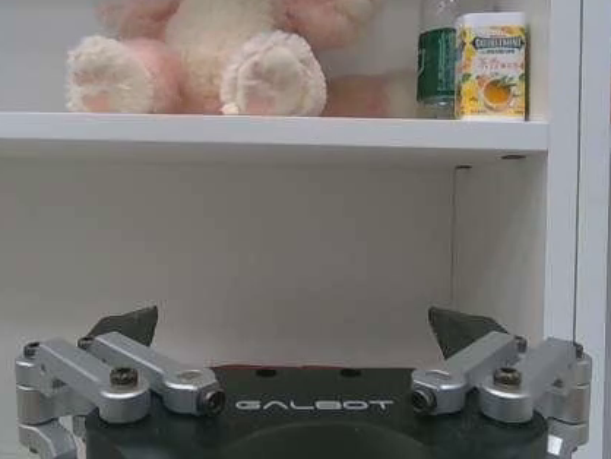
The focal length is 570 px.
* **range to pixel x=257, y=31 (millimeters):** 463
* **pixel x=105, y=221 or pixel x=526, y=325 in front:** pixel x=526, y=325
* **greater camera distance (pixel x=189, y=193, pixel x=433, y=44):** pixel x=189, y=193
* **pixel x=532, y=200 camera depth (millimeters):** 391
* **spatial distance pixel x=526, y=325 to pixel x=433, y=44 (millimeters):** 225
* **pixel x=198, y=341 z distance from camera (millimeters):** 613
